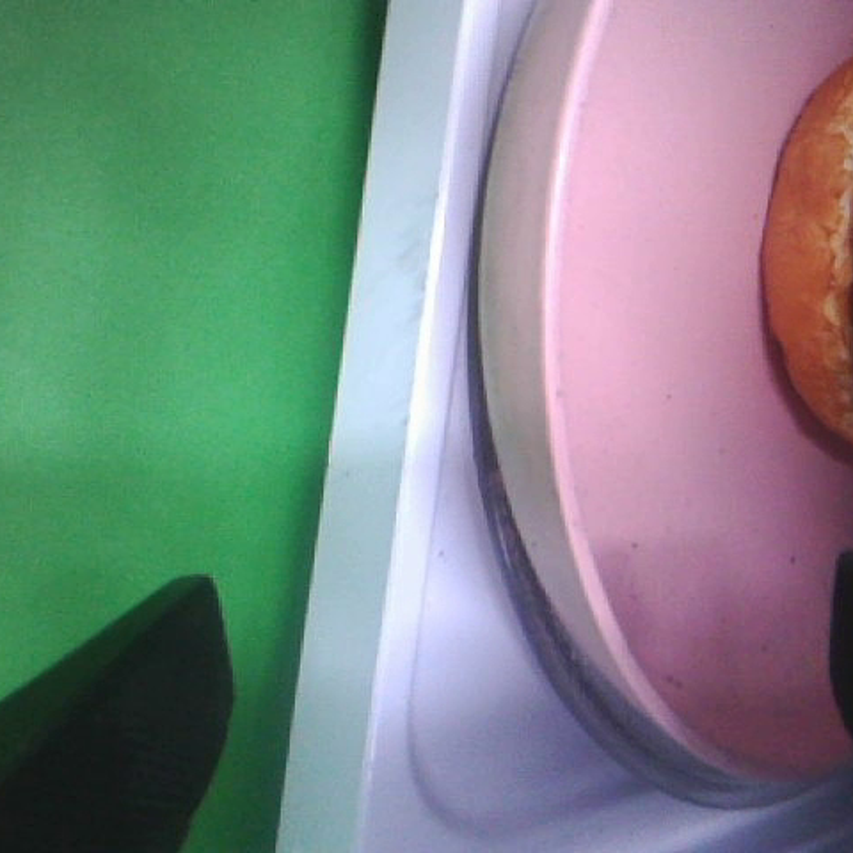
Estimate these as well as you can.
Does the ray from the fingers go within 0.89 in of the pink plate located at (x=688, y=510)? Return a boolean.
false

